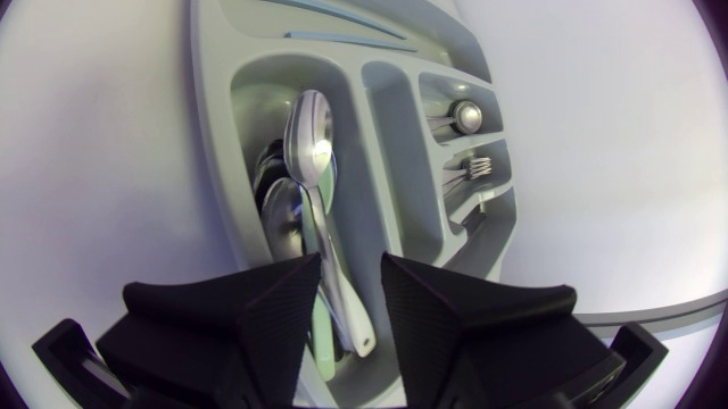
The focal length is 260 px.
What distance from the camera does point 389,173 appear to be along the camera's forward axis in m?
0.17

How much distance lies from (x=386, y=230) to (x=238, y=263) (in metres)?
0.07

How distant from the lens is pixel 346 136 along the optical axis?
12.4 cm

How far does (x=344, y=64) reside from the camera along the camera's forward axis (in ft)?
0.38

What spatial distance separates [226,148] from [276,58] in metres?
0.04

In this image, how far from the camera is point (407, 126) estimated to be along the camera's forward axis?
15.5 cm

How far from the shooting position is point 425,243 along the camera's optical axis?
6.44 inches

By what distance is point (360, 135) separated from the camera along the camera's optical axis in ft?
0.40

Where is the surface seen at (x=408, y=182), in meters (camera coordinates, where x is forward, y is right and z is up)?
(0.164, 0.036, 0.006)

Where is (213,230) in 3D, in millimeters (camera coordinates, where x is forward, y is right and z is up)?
(104, -63, -17)

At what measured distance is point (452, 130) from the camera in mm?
291

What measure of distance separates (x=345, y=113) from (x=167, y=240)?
0.330 feet

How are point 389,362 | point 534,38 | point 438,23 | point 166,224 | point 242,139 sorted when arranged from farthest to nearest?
point 534,38, point 438,23, point 389,362, point 242,139, point 166,224

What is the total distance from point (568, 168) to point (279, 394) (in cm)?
64.3

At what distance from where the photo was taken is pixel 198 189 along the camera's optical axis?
0.10 metres

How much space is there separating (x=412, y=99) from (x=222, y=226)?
12.7cm

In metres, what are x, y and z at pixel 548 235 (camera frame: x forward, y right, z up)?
(0.503, 0.486, -0.110)

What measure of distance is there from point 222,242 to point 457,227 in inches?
6.22

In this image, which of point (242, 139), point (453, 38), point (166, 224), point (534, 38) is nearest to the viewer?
point (166, 224)

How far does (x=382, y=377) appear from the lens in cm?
13.0

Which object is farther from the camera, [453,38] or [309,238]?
[453,38]

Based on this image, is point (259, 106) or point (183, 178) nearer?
point (183, 178)

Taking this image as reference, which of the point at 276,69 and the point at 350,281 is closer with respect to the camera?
the point at 276,69
